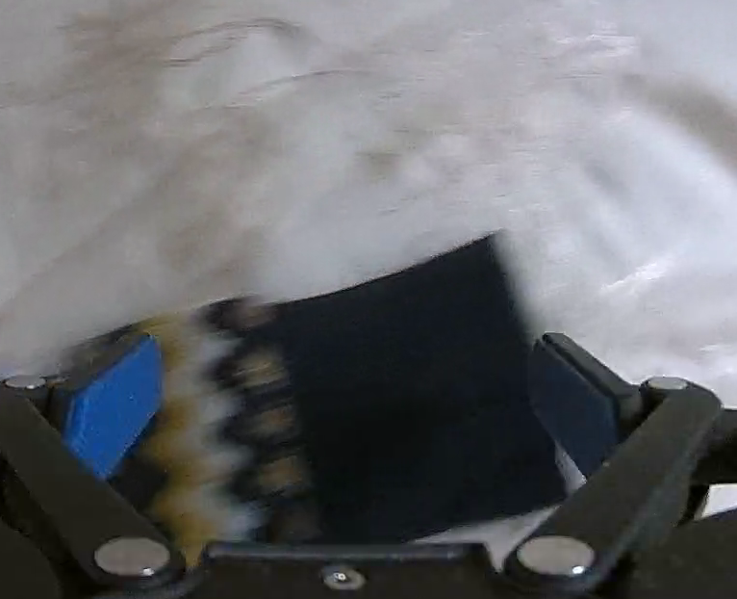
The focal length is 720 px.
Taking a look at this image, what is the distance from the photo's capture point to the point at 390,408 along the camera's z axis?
19.8 centimetres

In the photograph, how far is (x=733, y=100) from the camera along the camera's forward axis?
0.716 feet

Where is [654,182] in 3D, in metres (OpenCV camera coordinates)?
(0.090, -0.035, 0.212)

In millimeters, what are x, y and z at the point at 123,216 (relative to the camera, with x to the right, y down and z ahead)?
(-93, -30, 262)

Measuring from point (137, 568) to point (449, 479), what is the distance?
139mm

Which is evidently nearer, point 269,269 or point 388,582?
point 388,582

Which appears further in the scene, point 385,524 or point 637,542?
point 385,524

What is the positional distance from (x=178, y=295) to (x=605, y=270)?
0.136m

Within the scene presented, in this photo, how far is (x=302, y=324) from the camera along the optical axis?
21.1 cm

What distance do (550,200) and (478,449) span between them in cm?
7.8

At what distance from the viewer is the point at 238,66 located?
0.251 meters

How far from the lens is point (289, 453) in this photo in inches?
7.83

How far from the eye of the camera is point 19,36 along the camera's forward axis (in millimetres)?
346

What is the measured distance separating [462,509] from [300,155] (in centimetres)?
12.1

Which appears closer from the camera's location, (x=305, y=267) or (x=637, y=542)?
(x=637, y=542)

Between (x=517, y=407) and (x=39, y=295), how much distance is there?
187 mm

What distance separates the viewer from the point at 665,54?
227 millimetres

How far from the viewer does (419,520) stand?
0.186m

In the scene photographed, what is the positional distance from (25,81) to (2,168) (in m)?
0.056

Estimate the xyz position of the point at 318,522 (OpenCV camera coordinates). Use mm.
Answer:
(-13, 61, 191)

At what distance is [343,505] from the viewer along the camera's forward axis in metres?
0.191
